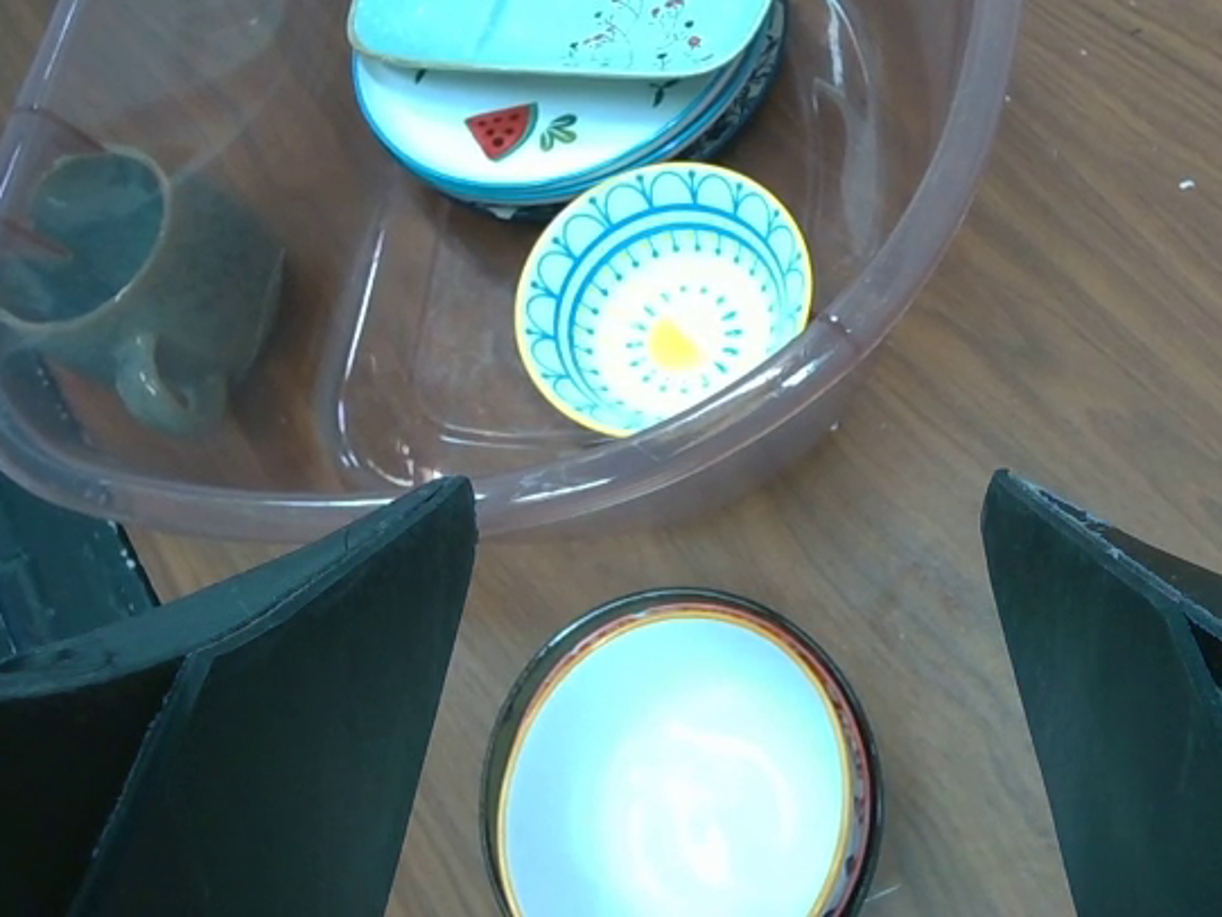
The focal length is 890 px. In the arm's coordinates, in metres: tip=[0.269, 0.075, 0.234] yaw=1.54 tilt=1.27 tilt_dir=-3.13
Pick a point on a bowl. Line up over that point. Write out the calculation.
Bowl: pixel (683, 753)
Where the gripper would land: (797, 619)
Gap right in the picture: about -0.042 m
Gap up in the picture: about -0.041 m
Picture right, in the arm's axes = (cos(yaw), sin(yaw)) = (cos(1.54), sin(1.54)) = (0.031, 1.000)
Picture up, in the arm's axes = (-sin(yaw), cos(yaw)) = (-1.000, 0.031)
Move = gap right * picture right + gap up * picture up = -0.042 * (0.031, 1.000) + (-0.041) * (-1.000, 0.031) = (0.040, -0.043) m
Goal = tip + move = (0.269, 0.075) + (0.040, -0.043) = (0.309, 0.032) m
Distance to move = sqrt(0.040^2 + (-0.043)^2) = 0.059 m
Lined up before the move (within 0.02 m)? 0.059 >= 0.02, so no
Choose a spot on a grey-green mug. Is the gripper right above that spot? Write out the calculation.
Grey-green mug: pixel (156, 297)
Where the gripper would land: (797, 619)
Gap right in the picture: about -0.266 m
Gap up in the picture: about 0.135 m
Picture right, in the arm's axes = (cos(yaw), sin(yaw)) = (cos(1.54), sin(1.54)) = (0.031, 1.000)
Picture up, in the arm's axes = (-sin(yaw), cos(yaw)) = (-1.000, 0.031)
Move = gap right * picture right + gap up * picture up = -0.266 * (0.031, 1.000) + 0.135 * (-1.000, 0.031) = (-0.143, -0.262) m
Goal = tip + move = (0.269, 0.075) + (-0.143, -0.262) = (0.126, -0.187) m
Distance to move = sqrt((-0.143)^2 + (-0.262)^2) = 0.298 m
Lined up (within 0.02 m)? 0.298 >= 0.02, so no
